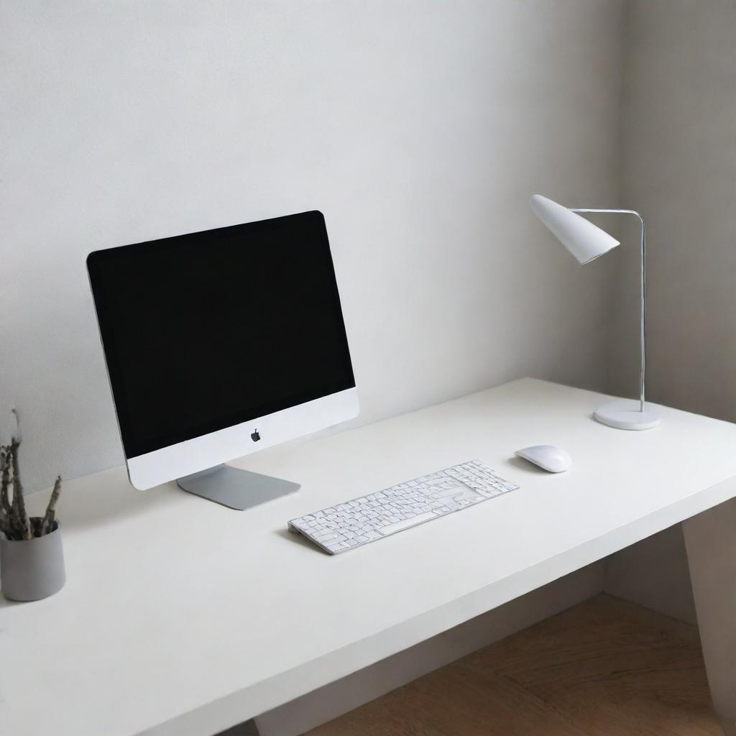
what is distance of the white wireless mouse to the camera ~233 centimetres
The aluminum monitor stand at (236, 487) is how far from the desk lamp at (584, 254)? ~72 centimetres
Depth reading at the imac computer? ~223 centimetres
